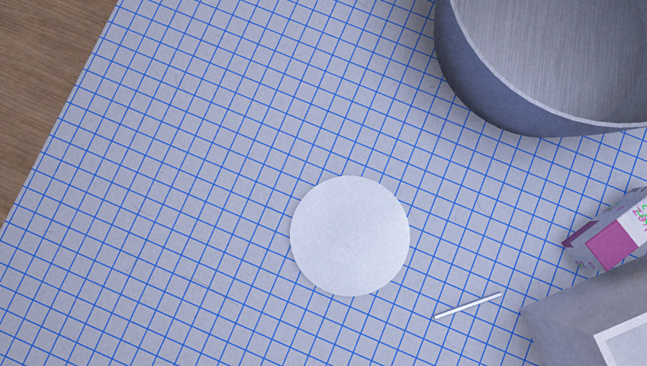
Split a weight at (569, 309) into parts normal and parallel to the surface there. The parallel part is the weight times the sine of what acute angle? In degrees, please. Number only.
90

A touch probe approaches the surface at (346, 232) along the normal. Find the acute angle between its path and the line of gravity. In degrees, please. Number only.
0

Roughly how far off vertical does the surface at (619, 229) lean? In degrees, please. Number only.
90

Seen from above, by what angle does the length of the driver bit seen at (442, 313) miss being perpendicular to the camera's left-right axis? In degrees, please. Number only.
74

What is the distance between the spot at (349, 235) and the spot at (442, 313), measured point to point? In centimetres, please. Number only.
9.4

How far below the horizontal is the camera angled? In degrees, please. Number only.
83

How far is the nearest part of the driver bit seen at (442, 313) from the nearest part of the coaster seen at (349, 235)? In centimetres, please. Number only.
4.2

